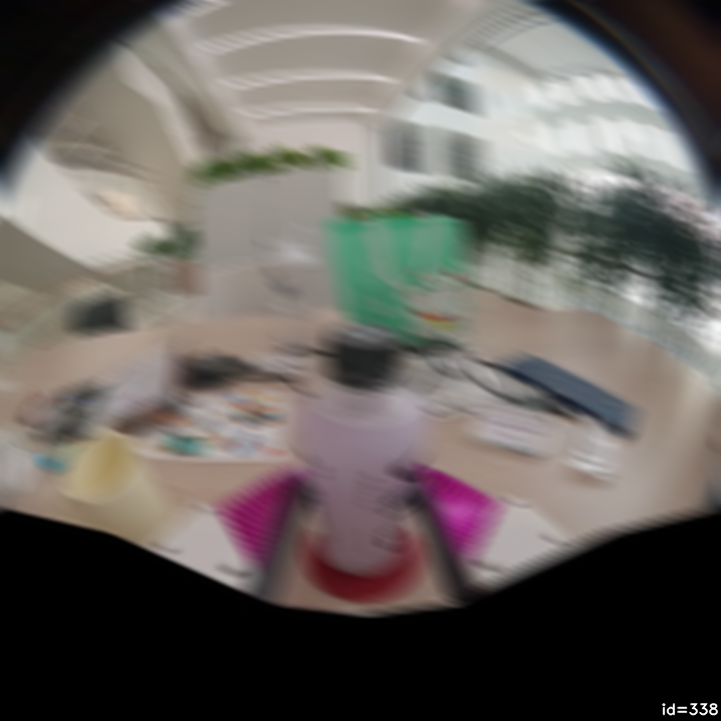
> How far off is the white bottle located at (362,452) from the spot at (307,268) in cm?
44.2 centimeters
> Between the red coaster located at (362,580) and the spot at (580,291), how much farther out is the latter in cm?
186.8 centimeters
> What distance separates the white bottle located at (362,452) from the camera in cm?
9.2 centimeters
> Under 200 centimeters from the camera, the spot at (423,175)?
No
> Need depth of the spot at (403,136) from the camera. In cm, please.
461.3 centimeters
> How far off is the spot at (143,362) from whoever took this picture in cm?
42.8 centimeters
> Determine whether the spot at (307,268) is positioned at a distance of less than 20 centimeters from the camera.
No
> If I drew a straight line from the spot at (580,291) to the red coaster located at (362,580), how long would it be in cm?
292.7 centimeters
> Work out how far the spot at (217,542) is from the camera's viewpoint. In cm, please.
6.9 centimeters
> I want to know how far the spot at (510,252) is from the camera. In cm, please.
262.6 centimeters
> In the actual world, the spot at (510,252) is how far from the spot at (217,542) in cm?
329.5 centimeters
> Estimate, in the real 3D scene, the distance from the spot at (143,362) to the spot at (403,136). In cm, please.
653.4 centimeters
